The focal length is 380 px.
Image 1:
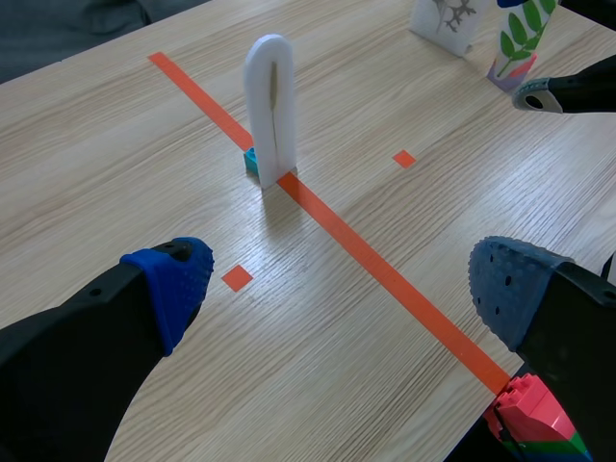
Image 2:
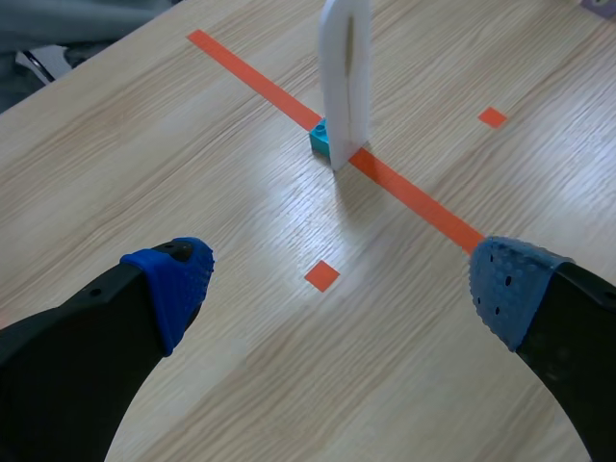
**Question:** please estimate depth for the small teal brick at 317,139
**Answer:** 13.0 inches

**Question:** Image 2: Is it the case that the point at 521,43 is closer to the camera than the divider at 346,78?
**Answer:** No

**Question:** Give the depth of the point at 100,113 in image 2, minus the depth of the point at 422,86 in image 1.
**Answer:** -2.7 inches

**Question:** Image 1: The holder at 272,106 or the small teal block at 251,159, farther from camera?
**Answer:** The small teal block

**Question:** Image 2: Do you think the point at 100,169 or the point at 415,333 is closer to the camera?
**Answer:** The point at 415,333

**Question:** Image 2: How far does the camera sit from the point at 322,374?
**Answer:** 10.3 inches

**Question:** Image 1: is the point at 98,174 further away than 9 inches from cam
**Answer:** Yes

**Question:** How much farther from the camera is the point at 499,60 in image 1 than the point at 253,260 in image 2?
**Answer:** 6.0 inches

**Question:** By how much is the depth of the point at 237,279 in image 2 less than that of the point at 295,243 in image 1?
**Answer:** 2.0 inches

